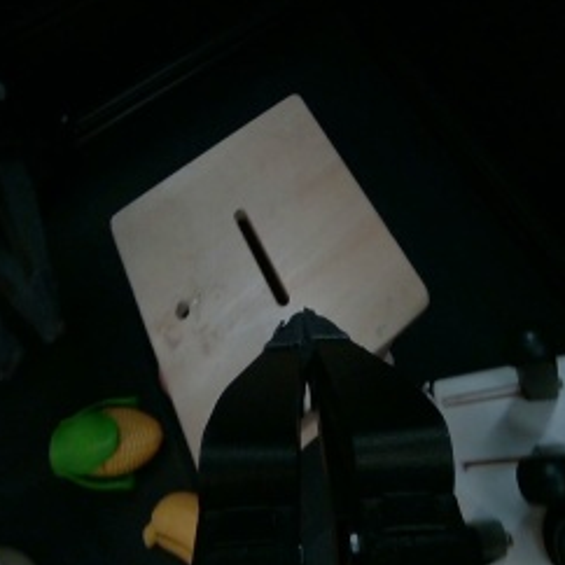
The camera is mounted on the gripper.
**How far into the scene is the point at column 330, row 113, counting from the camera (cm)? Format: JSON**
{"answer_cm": 53.6}

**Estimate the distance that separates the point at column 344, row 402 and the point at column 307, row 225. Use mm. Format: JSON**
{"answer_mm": 199}

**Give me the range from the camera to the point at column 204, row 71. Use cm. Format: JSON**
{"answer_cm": 58.7}

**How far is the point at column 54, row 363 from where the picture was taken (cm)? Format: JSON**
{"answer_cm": 42.9}

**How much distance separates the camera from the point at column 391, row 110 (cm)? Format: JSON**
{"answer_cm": 53.1}

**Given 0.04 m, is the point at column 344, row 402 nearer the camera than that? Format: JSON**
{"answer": false}

